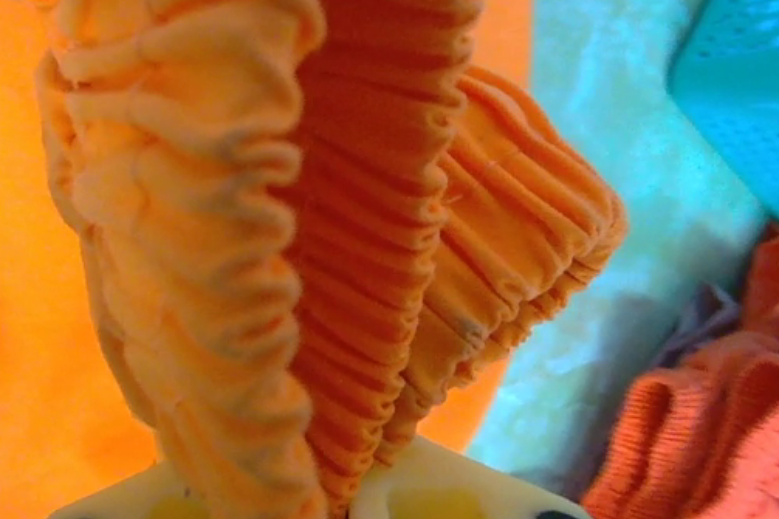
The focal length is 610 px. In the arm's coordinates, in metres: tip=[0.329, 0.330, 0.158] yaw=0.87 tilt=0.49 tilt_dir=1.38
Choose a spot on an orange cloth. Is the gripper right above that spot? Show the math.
Orange cloth: at (693, 490)
Where the gripper would land: (151, 256)
Gap right in the picture ≈ 0.263 m
Gap up in the picture ≈ -0.156 m
Picture right, in the arm's axes = (cos(yaw), sin(yaw)) = (cos(0.87), sin(0.87)) = (0.645, 0.764)
Picture up, in the arm's axes = (-sin(yaw), cos(yaw)) = (-0.764, 0.645)
Move = gap right · picture right + gap up · picture up = 0.263 · (0.645, 0.764) + (-0.156) · (-0.764, 0.645) = (0.289, 0.100) m
Target = tip + move = (0.329, 0.330) + (0.289, 0.100) = (0.618, 0.430) m
Distance to move = √(0.289² + 0.100²) = 0.306 m
Lined up (within 0.02 m)? 0.306 ≥ 0.02, so no
